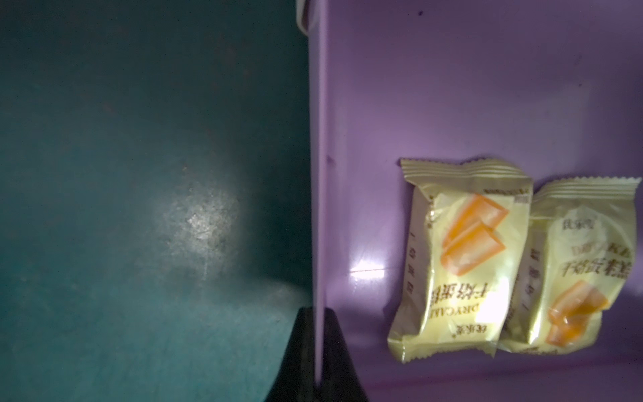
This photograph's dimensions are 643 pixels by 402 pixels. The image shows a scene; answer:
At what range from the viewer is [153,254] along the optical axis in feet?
0.330

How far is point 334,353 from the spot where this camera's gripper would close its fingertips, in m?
0.027

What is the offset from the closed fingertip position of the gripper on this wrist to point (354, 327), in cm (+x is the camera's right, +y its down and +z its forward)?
(1.8, 1.2, 1.9)

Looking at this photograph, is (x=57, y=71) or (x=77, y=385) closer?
(x=57, y=71)

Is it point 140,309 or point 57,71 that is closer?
point 57,71

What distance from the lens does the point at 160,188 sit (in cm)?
9.5

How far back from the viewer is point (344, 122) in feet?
0.313

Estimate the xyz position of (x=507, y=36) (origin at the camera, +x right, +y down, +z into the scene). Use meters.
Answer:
(0.081, -0.064, 0.096)

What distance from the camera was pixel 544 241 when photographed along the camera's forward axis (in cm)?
10.2

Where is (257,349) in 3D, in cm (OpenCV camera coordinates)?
(-3.3, 7.8, 12.2)

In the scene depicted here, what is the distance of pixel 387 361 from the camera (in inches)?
4.73

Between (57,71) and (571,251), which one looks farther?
(571,251)

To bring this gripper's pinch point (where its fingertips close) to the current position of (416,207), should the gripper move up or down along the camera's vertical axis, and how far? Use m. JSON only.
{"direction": "up", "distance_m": 0.046}

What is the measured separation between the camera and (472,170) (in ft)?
0.333

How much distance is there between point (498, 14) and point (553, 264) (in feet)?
0.342

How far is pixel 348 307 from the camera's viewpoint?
0.368 ft

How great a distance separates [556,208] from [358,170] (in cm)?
9.4

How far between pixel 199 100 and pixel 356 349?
131 millimetres

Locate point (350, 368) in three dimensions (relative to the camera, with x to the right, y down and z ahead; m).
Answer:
(0.009, 0.046, 0.064)

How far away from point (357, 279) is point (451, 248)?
44mm

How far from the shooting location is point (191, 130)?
91 mm

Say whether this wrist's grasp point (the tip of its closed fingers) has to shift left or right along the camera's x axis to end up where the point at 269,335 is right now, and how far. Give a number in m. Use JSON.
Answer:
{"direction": "left", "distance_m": 0.027}

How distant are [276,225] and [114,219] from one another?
6.7cm

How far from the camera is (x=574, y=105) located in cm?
10.9
